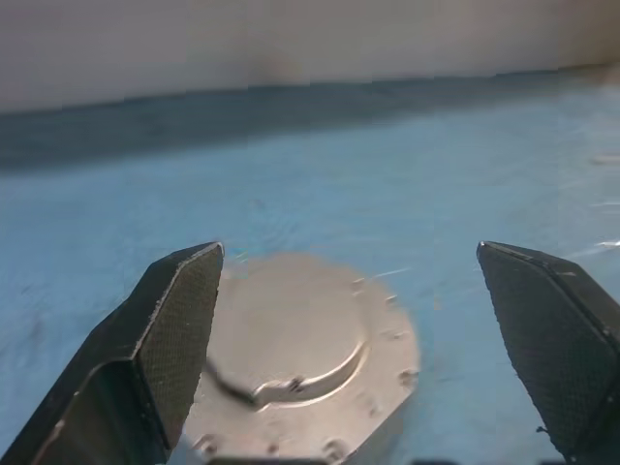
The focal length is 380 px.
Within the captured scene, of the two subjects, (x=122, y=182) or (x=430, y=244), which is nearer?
(x=430, y=244)

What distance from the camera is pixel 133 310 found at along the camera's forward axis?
0.067 meters

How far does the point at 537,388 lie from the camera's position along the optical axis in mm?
79

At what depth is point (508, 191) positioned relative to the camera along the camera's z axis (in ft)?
1.013

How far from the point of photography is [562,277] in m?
0.073

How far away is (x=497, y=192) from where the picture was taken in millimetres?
308

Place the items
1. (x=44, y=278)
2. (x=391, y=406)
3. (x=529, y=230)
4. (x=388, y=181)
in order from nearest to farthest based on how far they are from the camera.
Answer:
(x=391, y=406), (x=44, y=278), (x=529, y=230), (x=388, y=181)

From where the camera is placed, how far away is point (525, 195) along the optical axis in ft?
0.991

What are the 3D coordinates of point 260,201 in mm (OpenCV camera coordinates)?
(-42, -26, 304)

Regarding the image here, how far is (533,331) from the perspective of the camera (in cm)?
8.0

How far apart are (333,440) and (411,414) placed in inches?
1.36

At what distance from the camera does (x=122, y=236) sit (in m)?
0.265

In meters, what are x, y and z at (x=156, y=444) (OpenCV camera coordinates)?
(-0.029, 0.039, 0.069)

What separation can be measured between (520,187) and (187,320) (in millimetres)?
311

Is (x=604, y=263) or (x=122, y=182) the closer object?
(x=604, y=263)

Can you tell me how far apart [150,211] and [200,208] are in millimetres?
38

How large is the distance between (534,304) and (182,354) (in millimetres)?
72

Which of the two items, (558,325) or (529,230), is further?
(529,230)

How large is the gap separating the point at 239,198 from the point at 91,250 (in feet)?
0.370

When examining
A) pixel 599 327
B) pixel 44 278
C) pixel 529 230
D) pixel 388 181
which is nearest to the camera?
pixel 599 327

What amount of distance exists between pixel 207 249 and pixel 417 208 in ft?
0.728

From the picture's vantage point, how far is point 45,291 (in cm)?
21.9

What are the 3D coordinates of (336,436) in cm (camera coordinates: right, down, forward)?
(0.8, 7.3, 13.6)
